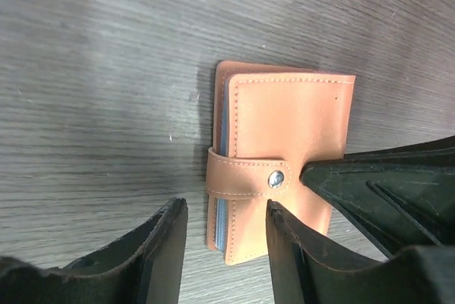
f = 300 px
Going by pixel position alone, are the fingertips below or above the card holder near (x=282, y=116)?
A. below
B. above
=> A
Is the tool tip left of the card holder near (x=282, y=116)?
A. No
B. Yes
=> B
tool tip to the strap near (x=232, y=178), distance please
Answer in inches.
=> 0.6 in
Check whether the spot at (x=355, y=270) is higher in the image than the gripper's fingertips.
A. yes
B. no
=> B
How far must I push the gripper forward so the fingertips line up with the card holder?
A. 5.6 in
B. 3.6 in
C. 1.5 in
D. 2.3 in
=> C
